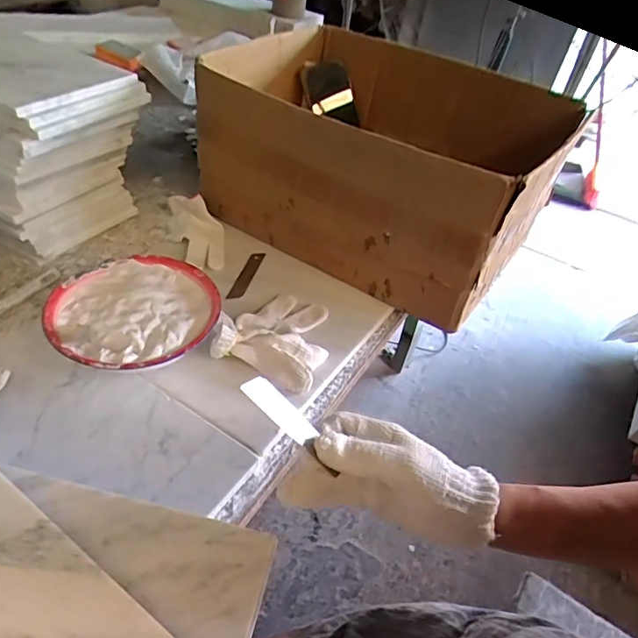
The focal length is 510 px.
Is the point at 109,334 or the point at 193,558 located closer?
the point at 193,558

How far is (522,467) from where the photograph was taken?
1.540 metres

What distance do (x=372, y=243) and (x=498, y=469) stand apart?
119.7cm

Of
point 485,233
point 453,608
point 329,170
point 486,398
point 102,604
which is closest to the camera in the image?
point 102,604

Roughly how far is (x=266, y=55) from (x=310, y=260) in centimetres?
35.0

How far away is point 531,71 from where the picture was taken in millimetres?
1310

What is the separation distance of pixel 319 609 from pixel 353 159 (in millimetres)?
971

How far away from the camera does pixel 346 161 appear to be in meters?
0.543

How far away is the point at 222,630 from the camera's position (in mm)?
313

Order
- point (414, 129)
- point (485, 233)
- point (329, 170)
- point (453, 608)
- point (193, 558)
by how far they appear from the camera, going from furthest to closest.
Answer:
point (414, 129) → point (329, 170) → point (485, 233) → point (453, 608) → point (193, 558)

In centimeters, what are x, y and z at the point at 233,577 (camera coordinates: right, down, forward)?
(-5.6, 17.0, 33.4)

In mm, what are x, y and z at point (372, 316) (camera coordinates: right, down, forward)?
(65, -3, 629)

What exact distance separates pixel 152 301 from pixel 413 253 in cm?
28.6

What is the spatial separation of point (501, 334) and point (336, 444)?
146.3cm

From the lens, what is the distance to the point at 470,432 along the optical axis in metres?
1.508

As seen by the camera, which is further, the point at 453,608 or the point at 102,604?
the point at 453,608

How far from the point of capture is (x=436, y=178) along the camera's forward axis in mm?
505

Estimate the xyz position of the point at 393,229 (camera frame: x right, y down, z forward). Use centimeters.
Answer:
(8.2, -9.8, 56.2)

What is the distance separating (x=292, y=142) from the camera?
22.51 inches

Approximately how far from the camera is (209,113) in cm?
64.1

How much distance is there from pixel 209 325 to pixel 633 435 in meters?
1.221

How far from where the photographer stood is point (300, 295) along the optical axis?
0.635 metres

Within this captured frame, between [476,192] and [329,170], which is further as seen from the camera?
[329,170]
